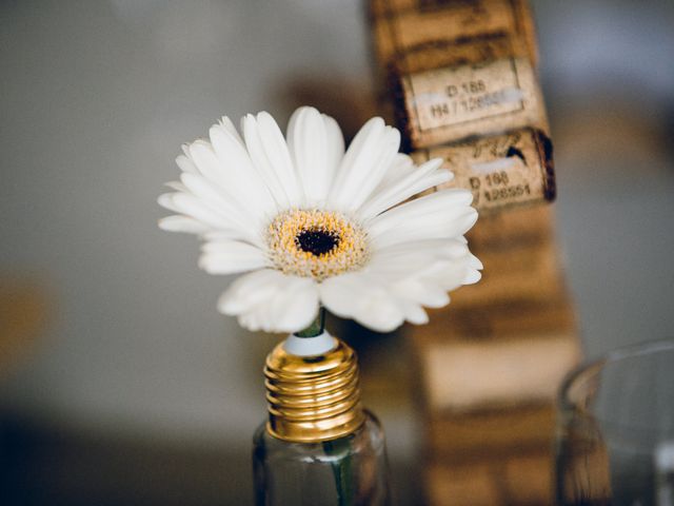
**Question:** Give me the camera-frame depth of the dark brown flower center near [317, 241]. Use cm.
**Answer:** 30.3

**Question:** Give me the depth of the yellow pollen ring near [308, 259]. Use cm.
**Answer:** 29.5

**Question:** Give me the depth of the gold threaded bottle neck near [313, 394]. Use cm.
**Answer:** 30.4

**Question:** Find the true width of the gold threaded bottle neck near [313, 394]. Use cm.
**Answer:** 2.6

